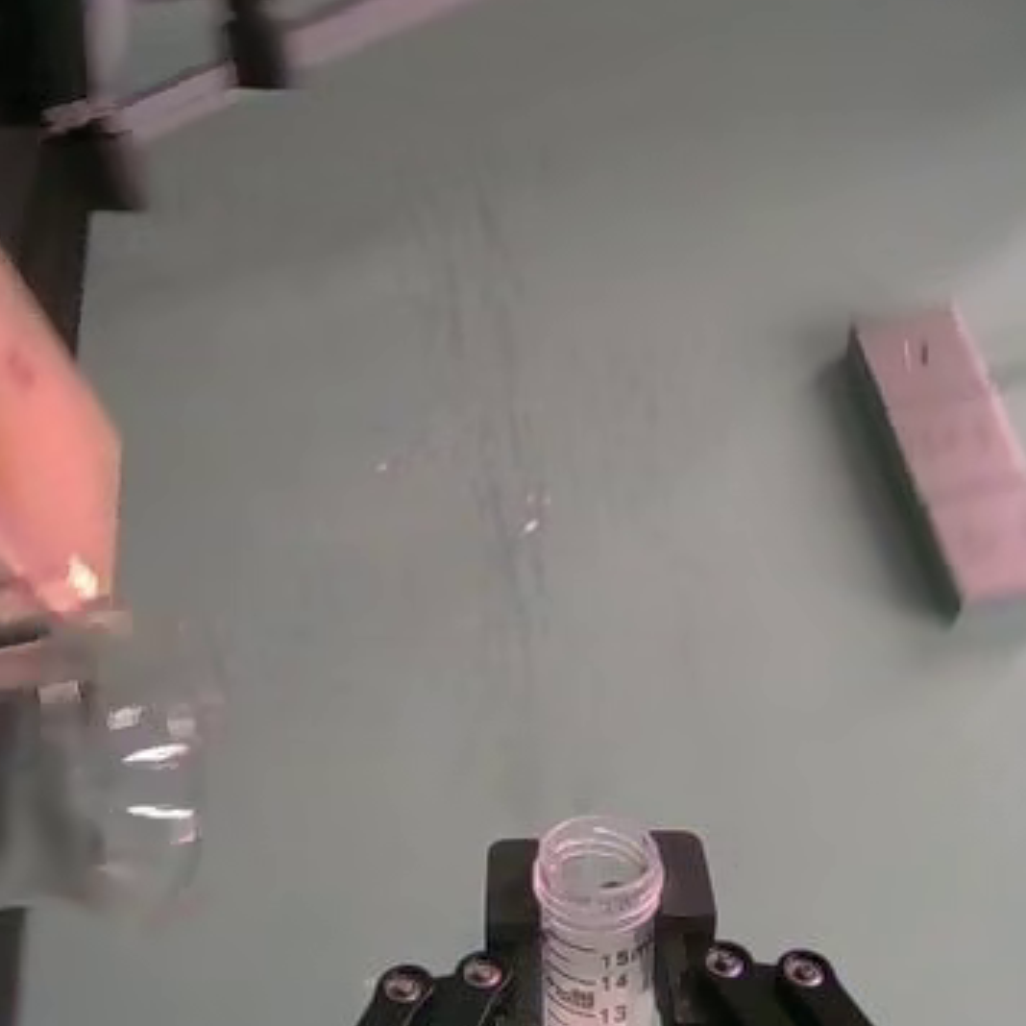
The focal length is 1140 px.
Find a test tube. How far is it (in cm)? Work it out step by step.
Position in the image: (595, 863)
Edge pixels: (543, 959), (652, 959)
Apparent size = 652 - 543 = 109 px
Real size ~ 1.4 cm
Distance = focal length * real size / apparent size = 1140 * 1.4 / 109 = 14.6 cm
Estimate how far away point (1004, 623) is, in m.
0.797
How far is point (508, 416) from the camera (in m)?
0.922
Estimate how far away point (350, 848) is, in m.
0.753
